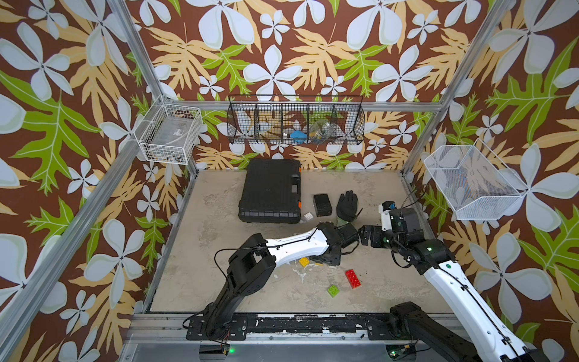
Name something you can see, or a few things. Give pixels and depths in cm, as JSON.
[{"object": "yellow lego brick", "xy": [304, 261], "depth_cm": 88.8}, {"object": "red lego brick", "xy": [354, 281], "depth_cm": 84.5}, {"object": "small black battery box", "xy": [324, 207], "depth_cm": 101.8}, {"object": "lime green lego brick", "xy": [333, 291], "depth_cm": 81.9}, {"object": "black base rail", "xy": [375, 326], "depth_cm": 75.2}, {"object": "black green work glove", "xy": [346, 204], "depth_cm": 107.1}]
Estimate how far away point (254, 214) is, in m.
0.97
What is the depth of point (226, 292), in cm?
56.2
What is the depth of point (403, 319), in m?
0.64
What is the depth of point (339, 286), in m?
0.85
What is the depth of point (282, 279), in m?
0.86
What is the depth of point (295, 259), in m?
0.56
